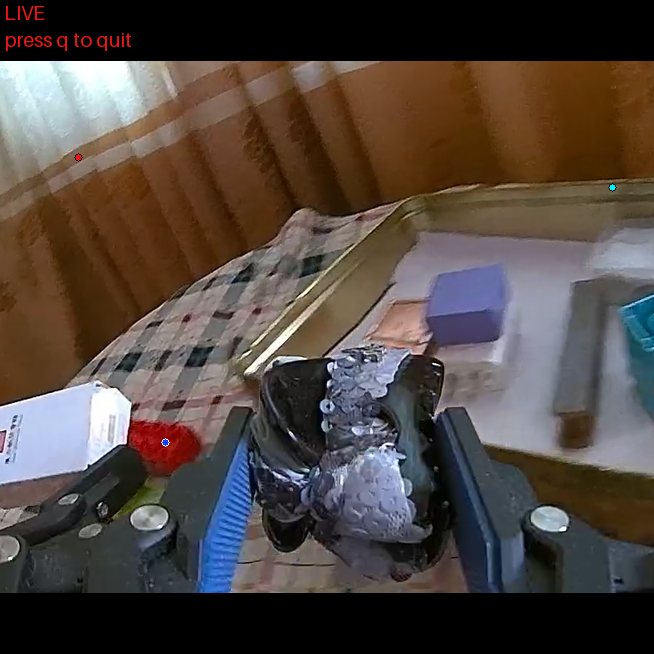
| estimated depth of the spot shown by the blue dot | 302 mm |
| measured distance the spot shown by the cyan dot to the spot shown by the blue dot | 316 mm |
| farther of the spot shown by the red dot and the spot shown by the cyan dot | the spot shown by the red dot |
